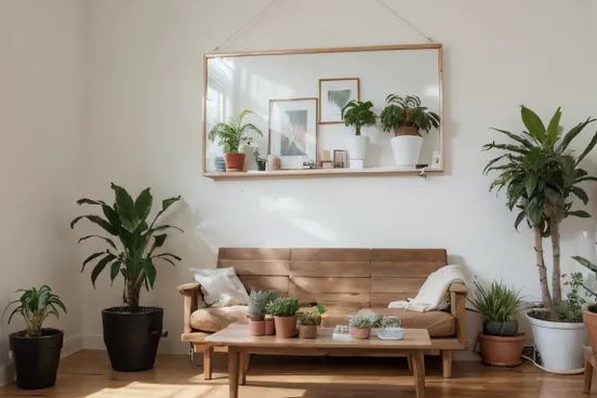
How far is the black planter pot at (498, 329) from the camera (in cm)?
422.7
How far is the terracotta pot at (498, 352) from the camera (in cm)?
419.1
